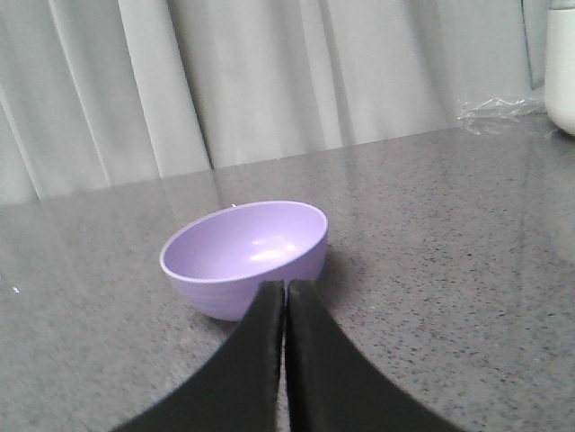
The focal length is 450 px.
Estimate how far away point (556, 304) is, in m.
0.294
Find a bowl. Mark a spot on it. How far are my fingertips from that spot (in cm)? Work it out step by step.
Where the fingertips would meet: pixel (286, 314), depth ~ 12.0 cm
Bowl: pixel (216, 260), depth ~ 38.8 cm
Forward = object depth - fingertip depth = 38.8 - 12.0 = 26.8 cm
Right of the fingertips ~ -6.0 cm
Down from the fingertips ~ 2.0 cm
Straight-line distance = sqrt(forward**2 + right**2 + down**2) = sqrt(26.8**2 + (-6.0)**2 + 2.0**2) = 27.5 cm
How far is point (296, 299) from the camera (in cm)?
10.3
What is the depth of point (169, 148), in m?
0.775
